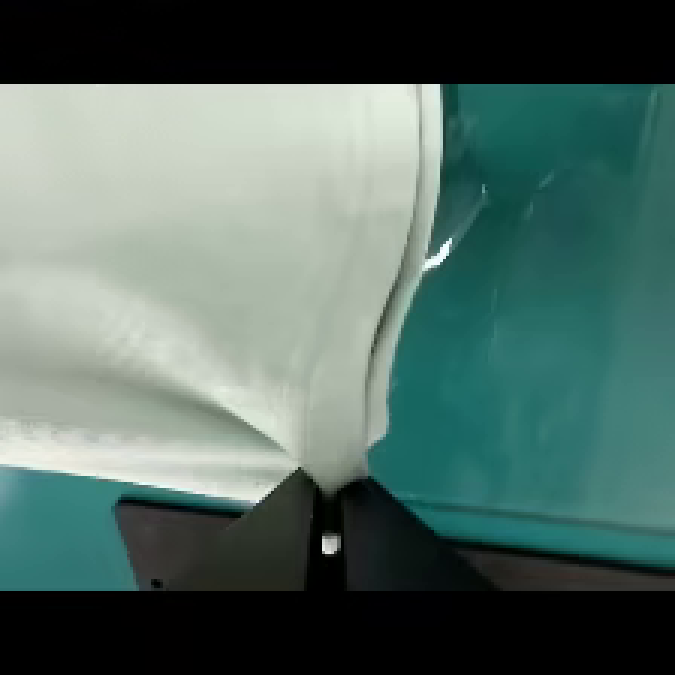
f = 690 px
### Of pixel (323, 483) and pixel (604, 209), which sits deeper in the scene?
pixel (604, 209)

### please estimate depth for pixel (384, 519)
[cm] Just the number.
13.0

### How far into the scene is pixel (574, 155), counting from the camera in cm? Just the number.
21.5

### Find the distance between pixel (456, 155) and the camera. [cm] Just the number.
22.3

### What depth does the camera see pixel (555, 278) at in cm? Just the number.
23.6

